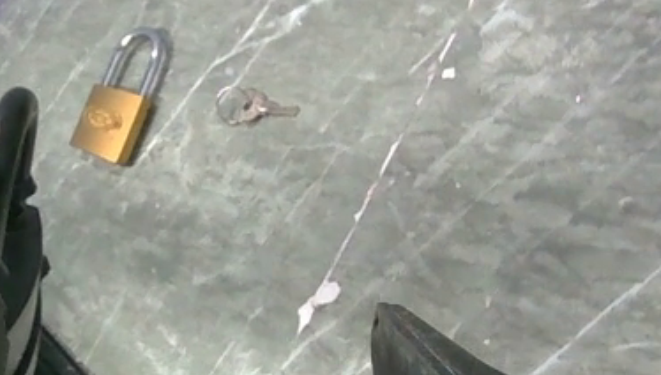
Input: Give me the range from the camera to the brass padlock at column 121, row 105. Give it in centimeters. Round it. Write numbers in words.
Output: fifty-three centimetres
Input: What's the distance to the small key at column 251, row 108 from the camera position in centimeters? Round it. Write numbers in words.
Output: forty-seven centimetres
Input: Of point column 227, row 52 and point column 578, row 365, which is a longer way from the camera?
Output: point column 227, row 52
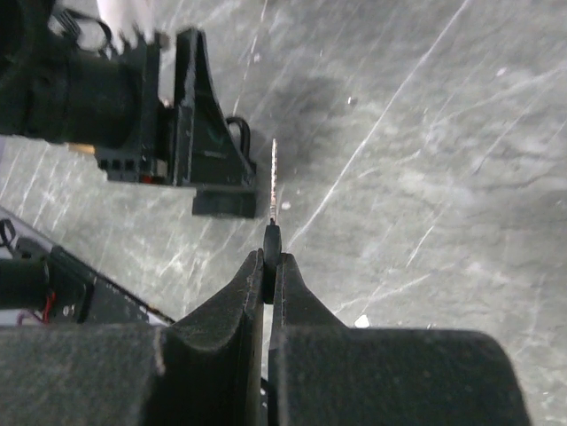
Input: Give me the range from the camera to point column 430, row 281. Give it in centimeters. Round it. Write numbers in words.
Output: twenty-four centimetres
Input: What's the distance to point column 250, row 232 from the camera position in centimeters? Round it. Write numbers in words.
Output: thirty-three centimetres
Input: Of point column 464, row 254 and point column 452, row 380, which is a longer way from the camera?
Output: point column 464, row 254
